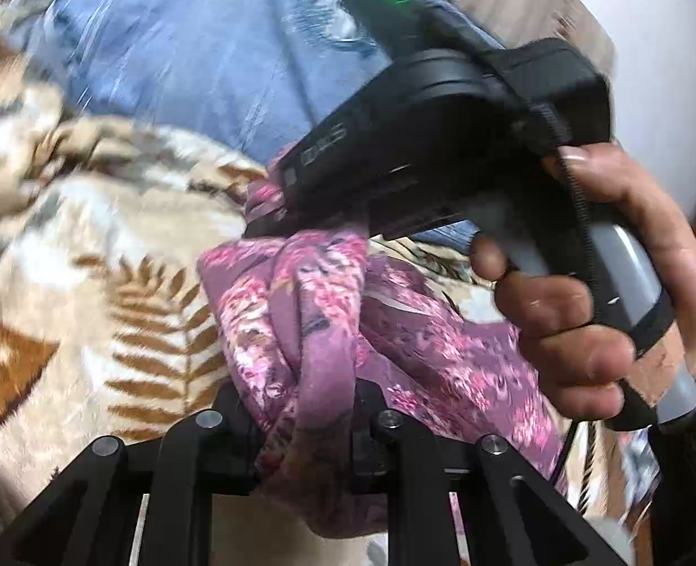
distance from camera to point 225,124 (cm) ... 44.8
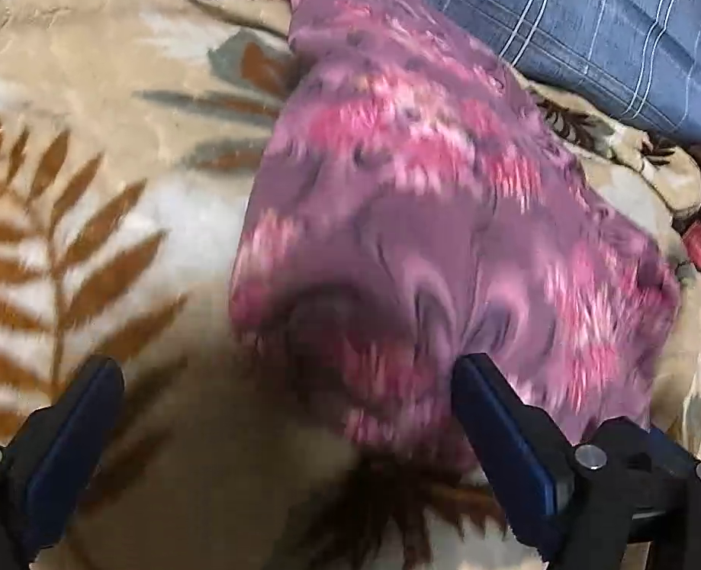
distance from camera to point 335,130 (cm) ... 13.3
